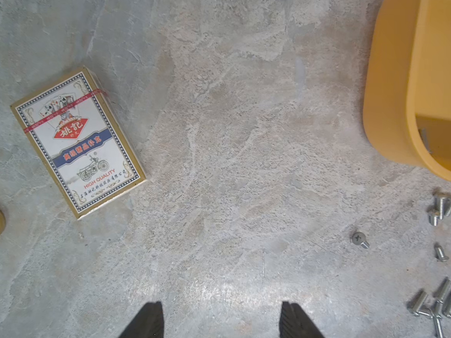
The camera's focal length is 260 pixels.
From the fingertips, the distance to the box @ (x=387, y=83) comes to eighteen centimetres.
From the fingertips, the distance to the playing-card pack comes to fifteen centimetres.
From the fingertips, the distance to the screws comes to twenty-six centimetres.
